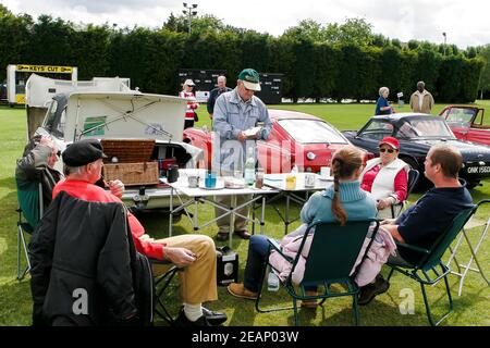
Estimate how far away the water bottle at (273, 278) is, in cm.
484.4
